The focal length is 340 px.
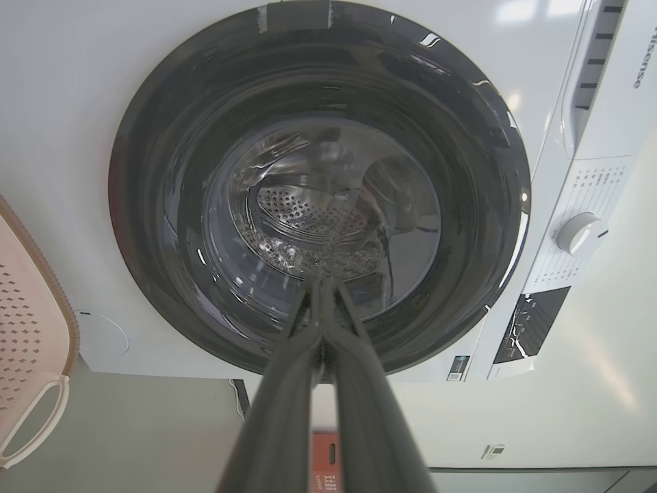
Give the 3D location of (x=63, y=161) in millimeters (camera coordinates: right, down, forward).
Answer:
(-290, -93, 347)

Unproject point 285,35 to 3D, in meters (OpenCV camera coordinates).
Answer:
(-0.036, -0.171, 0.259)

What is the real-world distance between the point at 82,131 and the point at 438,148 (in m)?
0.365

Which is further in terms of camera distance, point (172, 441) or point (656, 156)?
point (172, 441)

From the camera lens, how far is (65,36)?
11.20 inches

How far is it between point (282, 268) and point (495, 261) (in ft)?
0.860

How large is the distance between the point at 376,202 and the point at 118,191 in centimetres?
28.0

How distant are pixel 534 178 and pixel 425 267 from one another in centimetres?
15.9

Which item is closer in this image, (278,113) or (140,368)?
(278,113)

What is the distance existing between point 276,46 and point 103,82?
0.180 meters

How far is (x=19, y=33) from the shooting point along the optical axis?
281 mm

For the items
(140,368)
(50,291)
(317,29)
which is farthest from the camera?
(140,368)

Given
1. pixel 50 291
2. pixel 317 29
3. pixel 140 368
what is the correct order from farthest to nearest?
pixel 140 368, pixel 50 291, pixel 317 29

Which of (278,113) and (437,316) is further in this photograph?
(437,316)

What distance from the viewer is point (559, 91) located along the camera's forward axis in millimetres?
288

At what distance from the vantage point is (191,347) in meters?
0.511

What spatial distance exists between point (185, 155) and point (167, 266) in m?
0.138

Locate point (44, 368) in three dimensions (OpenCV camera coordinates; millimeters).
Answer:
(-323, 139, 363)

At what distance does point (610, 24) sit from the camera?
0.256 m

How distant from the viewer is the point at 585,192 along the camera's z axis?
0.342 m

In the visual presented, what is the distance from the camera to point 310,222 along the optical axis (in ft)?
1.361

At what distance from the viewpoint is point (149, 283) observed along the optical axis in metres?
0.390

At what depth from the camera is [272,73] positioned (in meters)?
0.286
